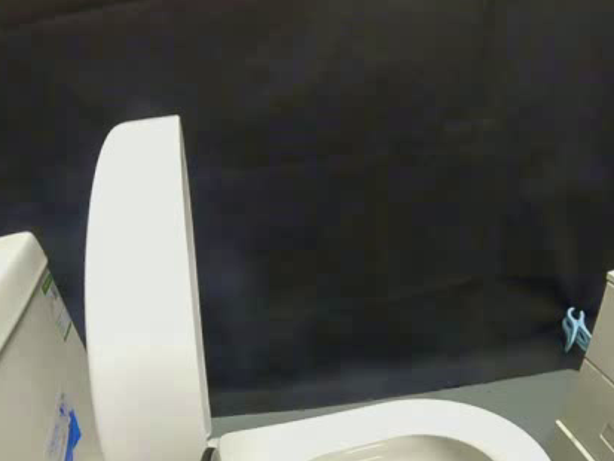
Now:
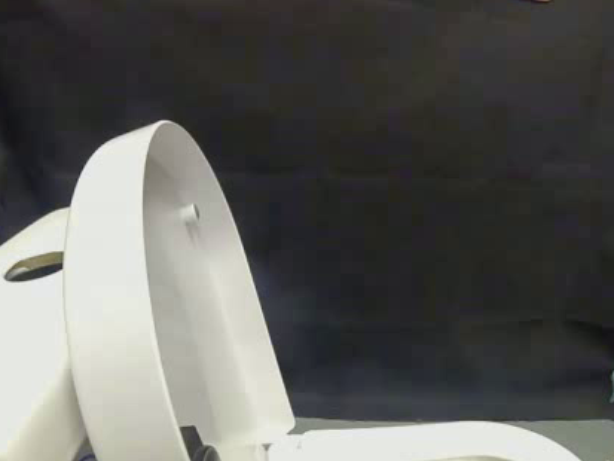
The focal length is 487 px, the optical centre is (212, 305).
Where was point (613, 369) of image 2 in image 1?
[562, 318]
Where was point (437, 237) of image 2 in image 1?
[347, 217]
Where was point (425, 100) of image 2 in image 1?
[308, 83]
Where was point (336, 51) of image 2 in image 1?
[208, 48]
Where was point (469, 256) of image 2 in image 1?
[384, 232]
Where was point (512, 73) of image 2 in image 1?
[395, 41]
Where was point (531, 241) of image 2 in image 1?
[447, 207]
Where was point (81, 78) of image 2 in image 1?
out of view
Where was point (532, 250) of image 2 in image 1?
[451, 215]
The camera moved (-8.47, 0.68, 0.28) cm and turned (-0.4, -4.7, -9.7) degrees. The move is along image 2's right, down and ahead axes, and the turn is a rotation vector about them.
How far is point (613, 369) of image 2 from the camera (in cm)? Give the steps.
Match in image 1: (562, 318)
Lens distortion: too large to triangulate
Depth ≈ 102.0 cm
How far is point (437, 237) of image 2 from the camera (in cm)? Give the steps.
Match in image 1: (347, 217)
Lens distortion: too large to triangulate
Depth ≈ 96.0 cm
